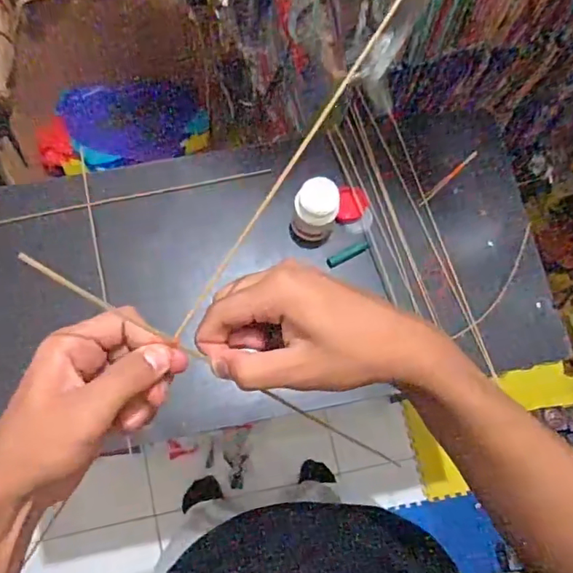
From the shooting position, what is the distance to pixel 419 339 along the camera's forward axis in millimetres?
318

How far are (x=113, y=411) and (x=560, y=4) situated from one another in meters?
0.95

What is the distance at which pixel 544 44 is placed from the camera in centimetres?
96.4

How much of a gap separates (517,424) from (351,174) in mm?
527

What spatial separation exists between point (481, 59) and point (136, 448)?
1158mm

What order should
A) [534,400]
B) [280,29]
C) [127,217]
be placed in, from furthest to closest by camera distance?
[534,400] > [280,29] > [127,217]

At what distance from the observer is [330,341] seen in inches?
11.96

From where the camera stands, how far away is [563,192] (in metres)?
1.46

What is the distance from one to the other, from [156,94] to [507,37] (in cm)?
96.1

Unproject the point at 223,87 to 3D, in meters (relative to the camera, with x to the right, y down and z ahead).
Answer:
(-0.183, -0.520, 1.447)

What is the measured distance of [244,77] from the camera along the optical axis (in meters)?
1.39

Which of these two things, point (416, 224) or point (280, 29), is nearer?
point (416, 224)

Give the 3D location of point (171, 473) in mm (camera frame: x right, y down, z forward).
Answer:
(-319, 518, 1322)

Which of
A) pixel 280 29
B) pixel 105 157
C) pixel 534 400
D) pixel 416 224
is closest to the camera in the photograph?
pixel 416 224

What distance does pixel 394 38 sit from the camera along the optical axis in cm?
84.3

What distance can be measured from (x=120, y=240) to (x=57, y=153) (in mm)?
643

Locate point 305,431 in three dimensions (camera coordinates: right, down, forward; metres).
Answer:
(0.043, 0.407, 1.373)

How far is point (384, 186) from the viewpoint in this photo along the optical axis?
2.614ft

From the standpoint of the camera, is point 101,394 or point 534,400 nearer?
point 101,394

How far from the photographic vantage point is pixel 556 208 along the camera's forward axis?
1.48 metres

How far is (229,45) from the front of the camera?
4.647ft

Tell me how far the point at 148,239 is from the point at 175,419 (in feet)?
1.96
